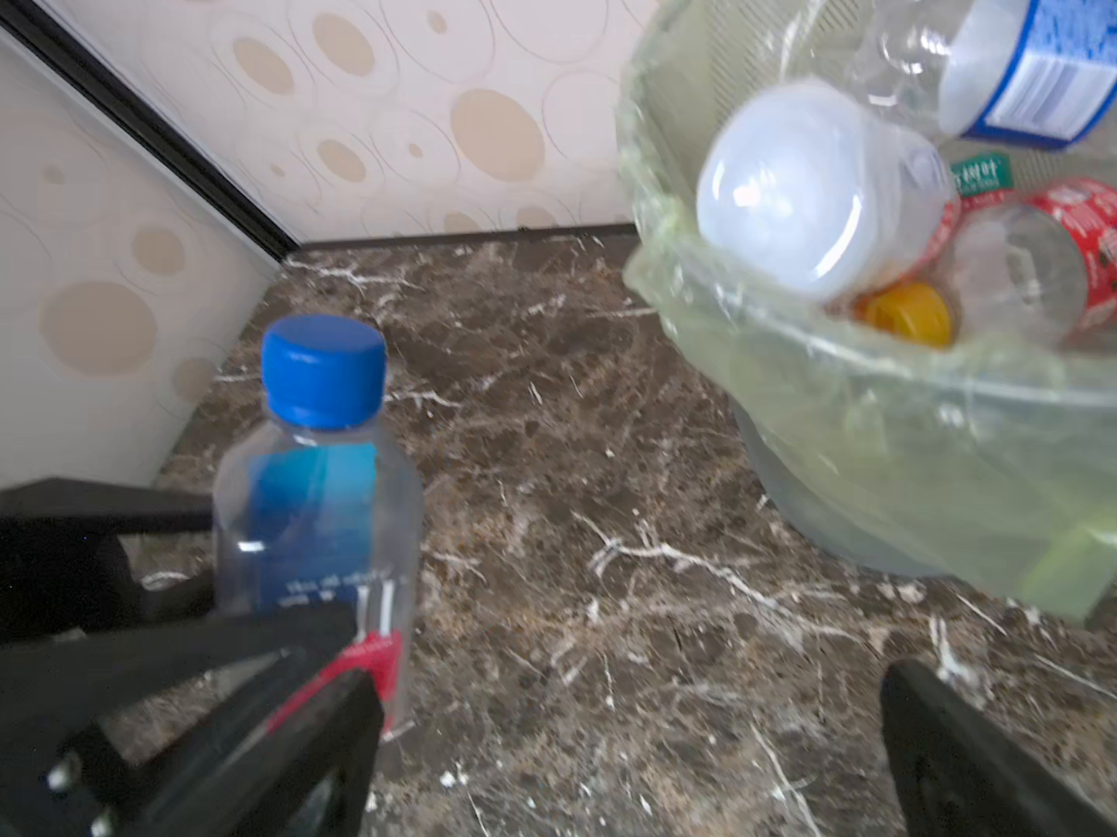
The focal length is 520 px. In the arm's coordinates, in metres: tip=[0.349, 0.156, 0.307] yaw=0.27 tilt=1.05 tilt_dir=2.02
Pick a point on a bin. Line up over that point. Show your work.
Bin: at (995, 462)
Going straight down, the gripper lands at: (762, 724)
Offset right in the picture ~ 0.077 m
Offset up in the picture ~ 0.039 m
Picture right, in the arm's axes = (cos(yaw), sin(yaw)) = (cos(0.27), sin(0.27)) = (0.964, 0.267)
Picture up, in the arm's axes = (-sin(yaw), cos(yaw)) = (-0.267, 0.964)
Move = offset right * picture right + offset up * picture up = 0.077 * (0.964, 0.267) + 0.039 * (-0.267, 0.964) = (0.064, 0.058) m
Goal = tip + move = (0.349, 0.156) + (0.064, 0.058) = (0.413, 0.214) m
Distance to move = sqrt(0.064**2 + 0.058**2) = 0.086 m
Lined up to begin with (within 0.02 m)? 0.086 >= 0.02, so no
